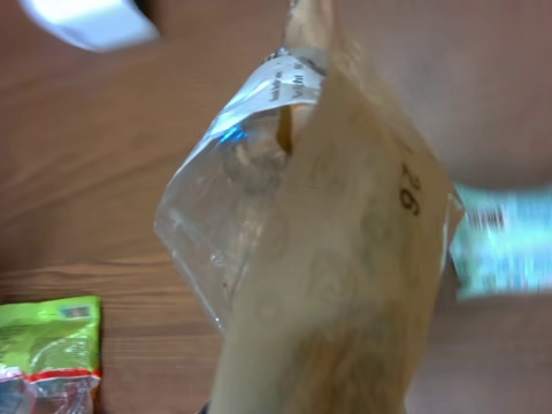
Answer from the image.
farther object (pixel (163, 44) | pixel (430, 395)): Pixel (163, 44).
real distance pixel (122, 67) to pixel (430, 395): 42 cm.
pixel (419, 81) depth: 30 cm.
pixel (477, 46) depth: 29 cm.
